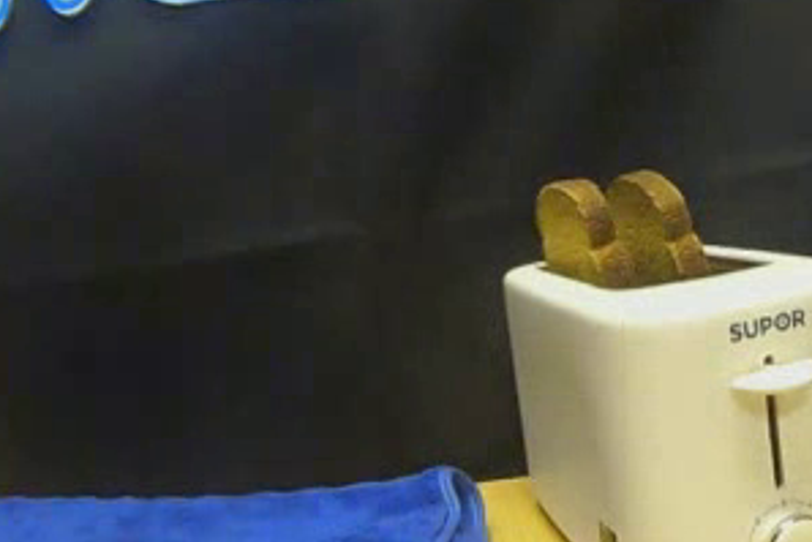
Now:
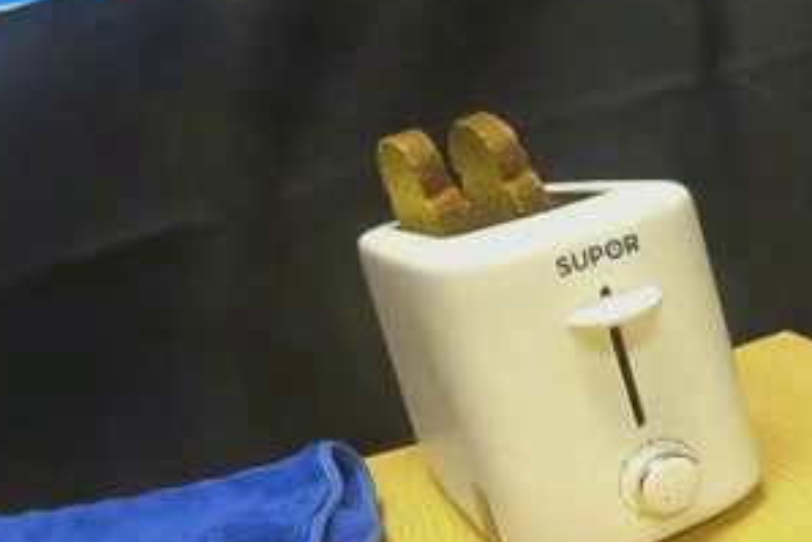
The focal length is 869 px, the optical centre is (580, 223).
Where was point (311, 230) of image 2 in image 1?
[452, 257]
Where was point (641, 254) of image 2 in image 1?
[806, 329]
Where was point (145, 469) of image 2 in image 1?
[246, 469]
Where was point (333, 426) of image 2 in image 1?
[451, 450]
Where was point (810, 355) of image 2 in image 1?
out of view
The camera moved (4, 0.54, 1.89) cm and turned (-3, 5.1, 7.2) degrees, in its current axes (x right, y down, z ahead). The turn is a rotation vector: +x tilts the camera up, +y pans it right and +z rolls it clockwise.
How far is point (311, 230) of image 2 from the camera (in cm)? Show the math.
Match in image 1: (452, 257)
Lens distortion: too large to triangulate
Estimated depth ~ 54.0 cm
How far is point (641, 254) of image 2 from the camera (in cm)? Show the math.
Match in image 1: (806, 329)
Lens distortion: too large to triangulate
Estimated depth ~ 32.3 cm
